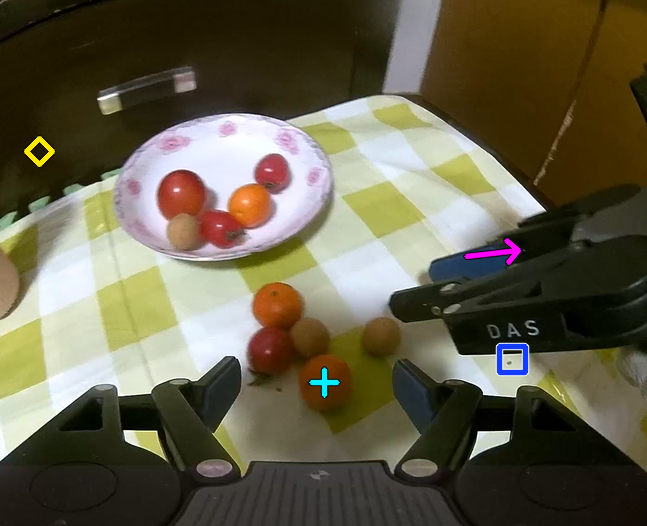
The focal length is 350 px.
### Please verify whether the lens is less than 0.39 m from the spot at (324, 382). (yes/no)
yes

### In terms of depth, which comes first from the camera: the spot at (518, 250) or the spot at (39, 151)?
spot at (518, 250)

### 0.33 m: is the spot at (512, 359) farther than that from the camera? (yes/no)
no

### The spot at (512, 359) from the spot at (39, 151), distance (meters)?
0.469

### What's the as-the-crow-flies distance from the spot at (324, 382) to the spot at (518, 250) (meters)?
0.134

